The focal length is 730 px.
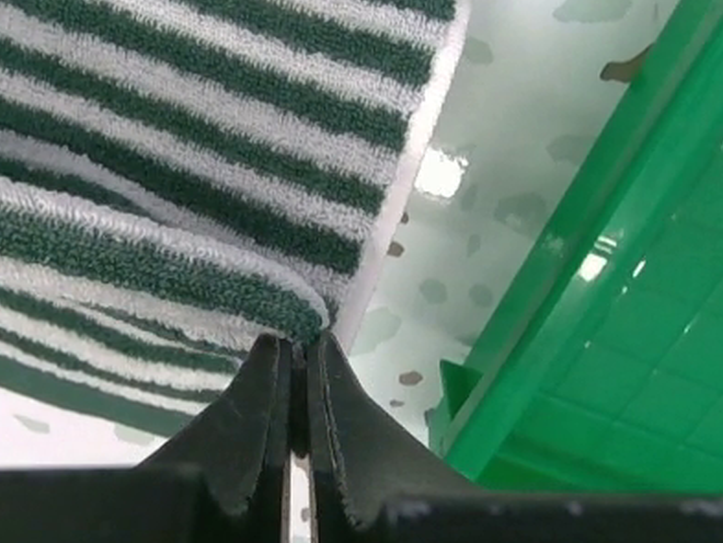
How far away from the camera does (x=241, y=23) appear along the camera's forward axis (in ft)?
0.619

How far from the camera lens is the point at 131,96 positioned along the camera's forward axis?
0.647 ft

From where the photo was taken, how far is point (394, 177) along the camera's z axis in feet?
0.640

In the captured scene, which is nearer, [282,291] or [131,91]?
[282,291]

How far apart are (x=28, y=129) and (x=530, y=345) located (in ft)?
0.498

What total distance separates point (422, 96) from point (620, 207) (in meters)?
0.057

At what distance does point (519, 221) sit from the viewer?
0.783ft

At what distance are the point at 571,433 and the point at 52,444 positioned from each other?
0.203 m

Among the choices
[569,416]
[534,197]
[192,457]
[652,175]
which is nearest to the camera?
[192,457]

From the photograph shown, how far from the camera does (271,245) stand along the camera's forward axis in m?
0.203

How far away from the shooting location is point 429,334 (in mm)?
259

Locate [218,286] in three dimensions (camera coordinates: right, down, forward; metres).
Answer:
(-0.028, 0.003, 0.140)

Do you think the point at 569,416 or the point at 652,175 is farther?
the point at 569,416

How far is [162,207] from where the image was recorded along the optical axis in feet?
0.669

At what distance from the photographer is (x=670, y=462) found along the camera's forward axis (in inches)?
11.11

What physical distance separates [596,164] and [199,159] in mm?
115

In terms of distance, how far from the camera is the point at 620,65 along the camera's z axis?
21.6 centimetres

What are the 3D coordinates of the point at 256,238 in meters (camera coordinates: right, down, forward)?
(-0.030, -0.009, 0.203)

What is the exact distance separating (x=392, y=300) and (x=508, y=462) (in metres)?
0.080

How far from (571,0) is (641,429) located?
157mm

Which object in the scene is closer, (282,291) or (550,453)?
(282,291)

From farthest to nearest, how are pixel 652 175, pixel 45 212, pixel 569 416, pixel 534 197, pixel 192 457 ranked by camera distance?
pixel 569 416, pixel 534 197, pixel 652 175, pixel 45 212, pixel 192 457

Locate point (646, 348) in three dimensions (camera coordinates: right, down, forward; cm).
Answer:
(9.9, 2.7, 25.9)
